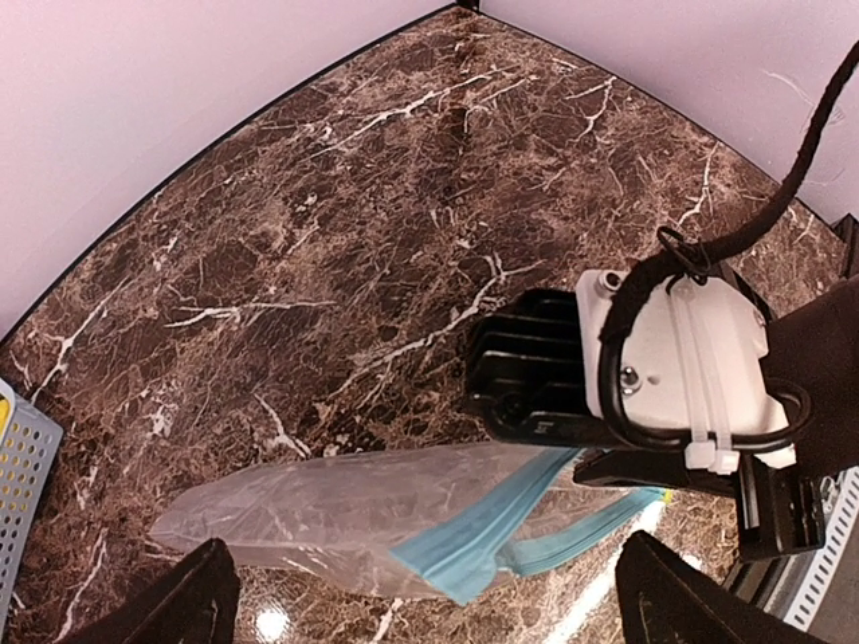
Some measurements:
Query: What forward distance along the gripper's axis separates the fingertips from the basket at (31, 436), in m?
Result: Around 0.170 meters.
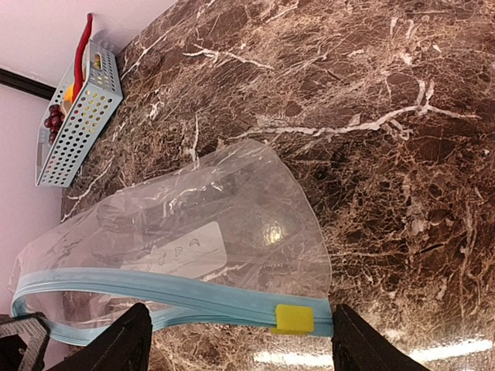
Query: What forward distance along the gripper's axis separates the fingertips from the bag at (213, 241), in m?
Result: Around 0.124 meters.
